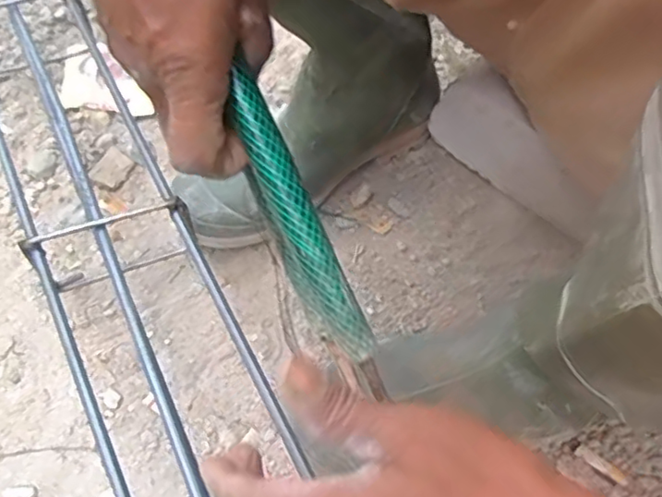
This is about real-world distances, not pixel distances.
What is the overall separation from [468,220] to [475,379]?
0.19 m

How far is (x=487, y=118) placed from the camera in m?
0.51

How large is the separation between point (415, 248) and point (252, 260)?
140 millimetres

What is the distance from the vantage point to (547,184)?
0.52 metres

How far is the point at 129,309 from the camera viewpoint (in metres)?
0.40

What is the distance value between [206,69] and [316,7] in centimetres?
22.1

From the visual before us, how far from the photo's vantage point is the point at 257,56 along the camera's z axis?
0.28 m

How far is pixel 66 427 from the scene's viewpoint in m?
0.44

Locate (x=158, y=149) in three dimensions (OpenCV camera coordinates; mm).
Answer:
(-166, -96, 586)

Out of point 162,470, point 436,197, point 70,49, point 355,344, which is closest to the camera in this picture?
point 355,344

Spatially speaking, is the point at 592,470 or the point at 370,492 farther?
the point at 592,470

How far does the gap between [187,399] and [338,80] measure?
0.27 meters

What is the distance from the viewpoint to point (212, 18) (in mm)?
250

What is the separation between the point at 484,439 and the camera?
22.2 cm

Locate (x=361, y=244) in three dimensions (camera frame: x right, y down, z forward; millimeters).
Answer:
(26, -4, 538)

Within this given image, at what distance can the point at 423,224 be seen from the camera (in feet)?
1.78

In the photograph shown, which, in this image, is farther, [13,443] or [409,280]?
[409,280]

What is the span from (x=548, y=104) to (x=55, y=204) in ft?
1.38

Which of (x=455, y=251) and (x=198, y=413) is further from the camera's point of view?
(x=455, y=251)

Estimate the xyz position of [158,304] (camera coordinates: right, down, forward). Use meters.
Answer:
(-0.142, 0.046, 0.500)

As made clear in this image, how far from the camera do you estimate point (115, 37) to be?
27.1 cm

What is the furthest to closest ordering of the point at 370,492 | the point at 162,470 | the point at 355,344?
the point at 162,470, the point at 355,344, the point at 370,492
